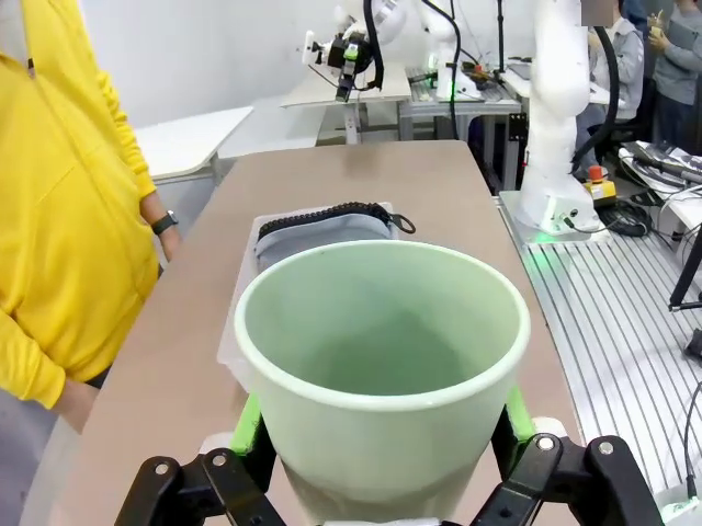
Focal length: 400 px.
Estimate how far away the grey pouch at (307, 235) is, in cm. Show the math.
Physical span ≈ 20.3 cm
Edge pixels: (255, 249), (394, 213)
Apparent span = √((394 - 255)² + (249 - 213)²) = 144 px
Depth = focal length × physical span / apparent span = 400 × 20.3 / 144 = 56.4 cm
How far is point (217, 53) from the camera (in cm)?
275.8
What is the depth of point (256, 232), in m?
0.590
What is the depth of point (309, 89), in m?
1.836
